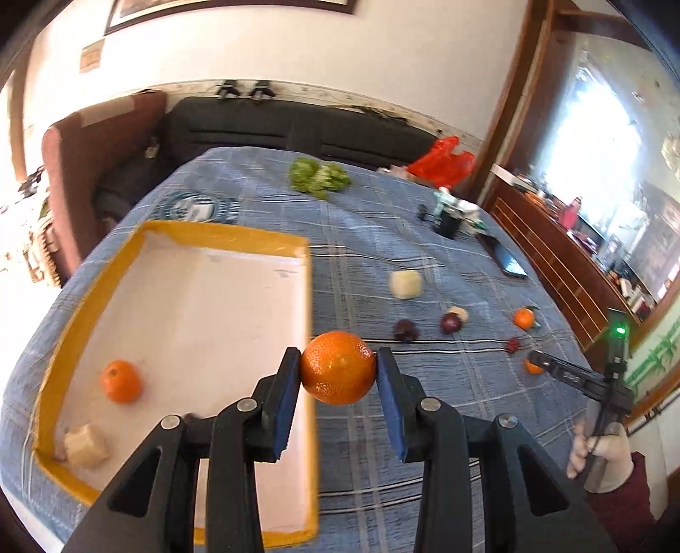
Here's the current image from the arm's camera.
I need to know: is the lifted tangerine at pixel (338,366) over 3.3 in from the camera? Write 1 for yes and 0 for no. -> 1
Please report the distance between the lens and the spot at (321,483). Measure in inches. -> ~6.3 in.
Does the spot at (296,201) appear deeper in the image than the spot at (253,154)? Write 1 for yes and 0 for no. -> 0
